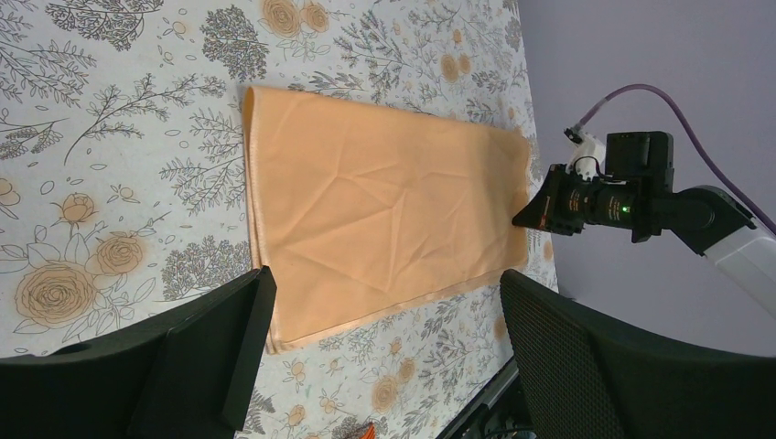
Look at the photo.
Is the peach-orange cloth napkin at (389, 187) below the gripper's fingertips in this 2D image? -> no
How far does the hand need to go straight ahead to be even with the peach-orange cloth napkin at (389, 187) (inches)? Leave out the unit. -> 9.8
